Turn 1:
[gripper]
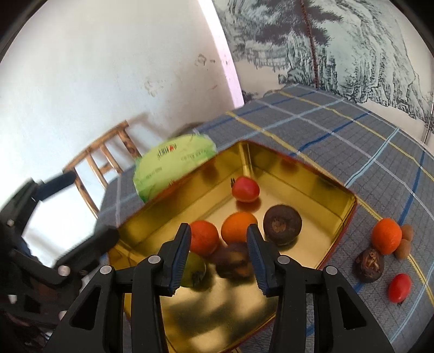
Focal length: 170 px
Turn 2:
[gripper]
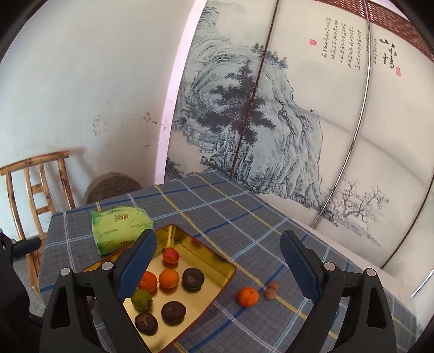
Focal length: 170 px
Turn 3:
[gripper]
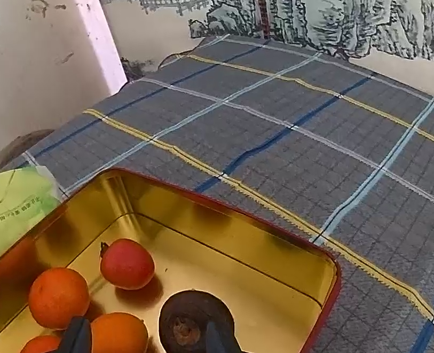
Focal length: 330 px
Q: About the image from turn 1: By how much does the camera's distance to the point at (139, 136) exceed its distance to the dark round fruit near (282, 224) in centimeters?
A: ~67.5 centimetres
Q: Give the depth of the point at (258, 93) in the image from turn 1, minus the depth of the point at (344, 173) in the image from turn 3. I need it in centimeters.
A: 52.0 centimetres
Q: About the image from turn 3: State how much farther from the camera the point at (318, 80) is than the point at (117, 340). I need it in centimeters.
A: ~29.4 centimetres
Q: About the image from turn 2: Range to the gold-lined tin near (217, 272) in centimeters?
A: ~32.3 centimetres
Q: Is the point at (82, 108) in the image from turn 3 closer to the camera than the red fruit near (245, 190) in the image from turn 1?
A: No
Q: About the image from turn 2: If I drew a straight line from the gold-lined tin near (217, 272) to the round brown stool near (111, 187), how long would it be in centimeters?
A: ~81.8 centimetres
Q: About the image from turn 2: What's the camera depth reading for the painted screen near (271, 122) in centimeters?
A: ~68.6 centimetres
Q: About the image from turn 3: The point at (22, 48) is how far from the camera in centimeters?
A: ~77.0 centimetres
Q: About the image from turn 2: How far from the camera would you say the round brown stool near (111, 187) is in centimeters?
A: ~83.2 centimetres
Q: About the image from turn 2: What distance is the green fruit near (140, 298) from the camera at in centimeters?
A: ~19.5 centimetres
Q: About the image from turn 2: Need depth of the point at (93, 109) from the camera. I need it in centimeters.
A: ~63.1 centimetres
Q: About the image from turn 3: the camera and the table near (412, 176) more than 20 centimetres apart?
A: Yes
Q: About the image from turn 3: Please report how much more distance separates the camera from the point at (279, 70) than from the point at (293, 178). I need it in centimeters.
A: ~19.8 centimetres
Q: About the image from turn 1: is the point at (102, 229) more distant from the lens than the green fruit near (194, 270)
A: No
